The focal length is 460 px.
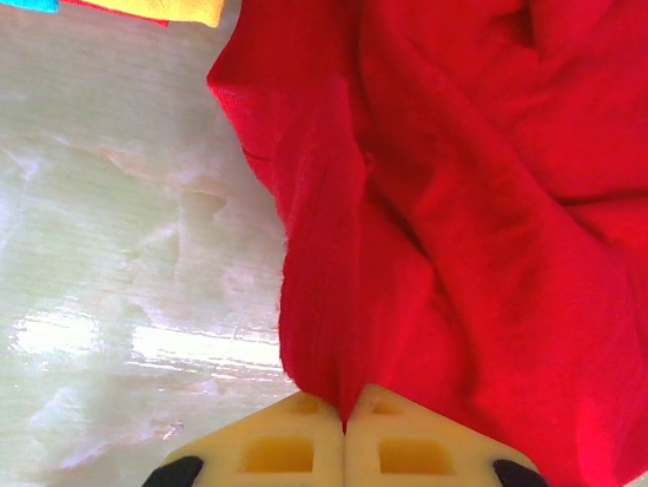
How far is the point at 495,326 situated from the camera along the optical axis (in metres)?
0.17

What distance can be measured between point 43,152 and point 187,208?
47 millimetres

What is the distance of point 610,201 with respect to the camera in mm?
204

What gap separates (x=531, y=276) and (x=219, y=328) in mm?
120

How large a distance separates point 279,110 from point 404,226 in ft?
0.20

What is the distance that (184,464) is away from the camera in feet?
0.21

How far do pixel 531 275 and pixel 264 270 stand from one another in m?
0.10

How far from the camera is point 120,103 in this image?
5.95 inches

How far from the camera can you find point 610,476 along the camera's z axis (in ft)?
0.59

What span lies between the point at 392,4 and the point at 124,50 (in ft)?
0.29

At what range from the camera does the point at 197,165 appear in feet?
0.53

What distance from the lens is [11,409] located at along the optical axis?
165 mm

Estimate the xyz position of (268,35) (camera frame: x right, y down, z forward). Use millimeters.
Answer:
(-17, -65, 144)

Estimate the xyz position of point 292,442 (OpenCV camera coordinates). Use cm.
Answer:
(-0.5, 3.1, 7.2)

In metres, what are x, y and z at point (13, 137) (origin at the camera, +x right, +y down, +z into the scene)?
(-0.096, -0.033, 0.145)

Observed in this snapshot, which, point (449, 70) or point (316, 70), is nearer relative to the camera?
point (316, 70)

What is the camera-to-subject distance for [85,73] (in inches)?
5.76

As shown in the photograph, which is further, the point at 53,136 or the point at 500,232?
the point at 500,232

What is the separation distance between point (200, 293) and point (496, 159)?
0.391ft

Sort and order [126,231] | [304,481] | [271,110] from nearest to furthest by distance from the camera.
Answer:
1. [304,481]
2. [271,110]
3. [126,231]

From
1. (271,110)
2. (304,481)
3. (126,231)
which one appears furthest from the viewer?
(126,231)

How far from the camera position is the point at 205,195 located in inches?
6.53
